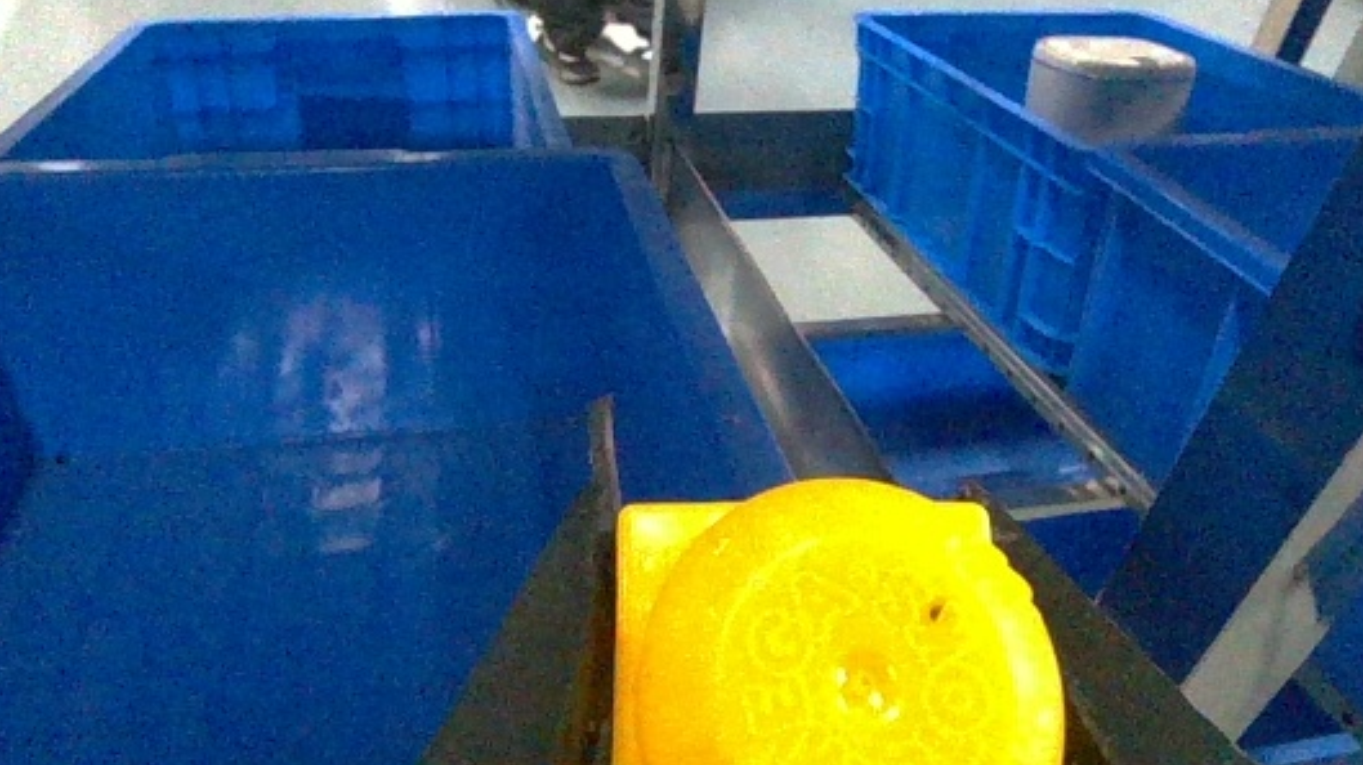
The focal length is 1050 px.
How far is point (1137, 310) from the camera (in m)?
0.60
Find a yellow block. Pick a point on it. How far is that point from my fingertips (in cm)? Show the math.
Where the fingertips would meet: at (773, 531), depth ~ 10.0 cm
Yellow block: at (830, 699), depth ~ 6.4 cm
Ahead = object depth - fingertip depth = 6.4 - 10.0 = -3.6 cm
Right of the fingertips ~ 0.0 cm
Down from the fingertips ~ 0.2 cm
Distance = sqrt(ahead**2 + right**2 + down**2) = sqrt((-3.6)**2 + 0.0**2 + 0.2**2) = 3.6 cm
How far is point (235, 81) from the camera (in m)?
0.92
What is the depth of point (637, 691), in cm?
7.2
